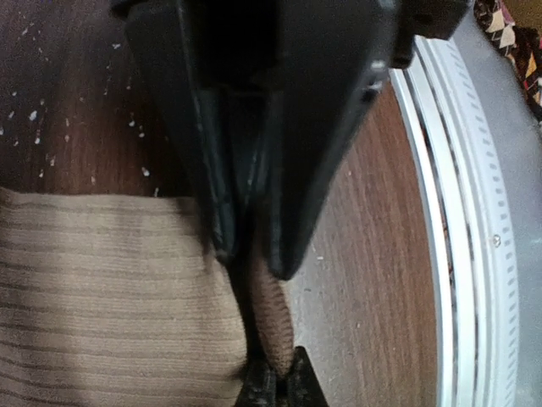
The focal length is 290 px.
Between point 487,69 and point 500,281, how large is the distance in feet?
0.833

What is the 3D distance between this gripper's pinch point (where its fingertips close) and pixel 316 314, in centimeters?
2.4

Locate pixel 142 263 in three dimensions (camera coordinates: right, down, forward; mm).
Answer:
(-45, 17, 86)

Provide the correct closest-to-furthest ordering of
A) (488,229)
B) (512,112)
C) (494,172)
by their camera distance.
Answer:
1. (488,229)
2. (494,172)
3. (512,112)

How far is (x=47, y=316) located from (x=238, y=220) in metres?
0.073

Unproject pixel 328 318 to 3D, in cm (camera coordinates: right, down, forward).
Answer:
(2.0, 4.3, 11.0)

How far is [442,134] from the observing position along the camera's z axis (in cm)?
17.0

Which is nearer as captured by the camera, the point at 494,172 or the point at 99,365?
the point at 99,365

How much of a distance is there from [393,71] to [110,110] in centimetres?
16.5

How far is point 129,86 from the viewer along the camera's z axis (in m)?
0.094

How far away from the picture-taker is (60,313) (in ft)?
0.231

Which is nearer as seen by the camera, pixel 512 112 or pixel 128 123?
pixel 128 123

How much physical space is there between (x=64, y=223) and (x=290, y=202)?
7.5 cm

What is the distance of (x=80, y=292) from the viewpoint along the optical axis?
0.075m

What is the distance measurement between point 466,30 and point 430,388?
391mm

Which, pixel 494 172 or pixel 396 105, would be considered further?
pixel 494 172

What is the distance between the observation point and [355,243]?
0.400 ft

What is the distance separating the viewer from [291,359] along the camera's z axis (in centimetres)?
8.2

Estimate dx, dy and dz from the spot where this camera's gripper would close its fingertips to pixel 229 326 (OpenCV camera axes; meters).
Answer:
(-0.018, -0.013, 0.000)

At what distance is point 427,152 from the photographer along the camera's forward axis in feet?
0.518

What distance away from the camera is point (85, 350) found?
0.071 m

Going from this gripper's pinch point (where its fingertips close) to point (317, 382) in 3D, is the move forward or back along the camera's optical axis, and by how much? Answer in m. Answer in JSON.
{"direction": "back", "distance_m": 0.024}

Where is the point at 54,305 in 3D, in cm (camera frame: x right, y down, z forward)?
(-7.3, 3.1, 7.0)

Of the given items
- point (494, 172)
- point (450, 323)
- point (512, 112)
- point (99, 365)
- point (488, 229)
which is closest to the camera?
point (99, 365)

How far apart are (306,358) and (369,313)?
0.049m

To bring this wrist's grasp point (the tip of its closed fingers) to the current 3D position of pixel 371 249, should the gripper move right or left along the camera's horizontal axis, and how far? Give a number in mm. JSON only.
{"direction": "right", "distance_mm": 42}

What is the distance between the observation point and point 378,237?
128 millimetres
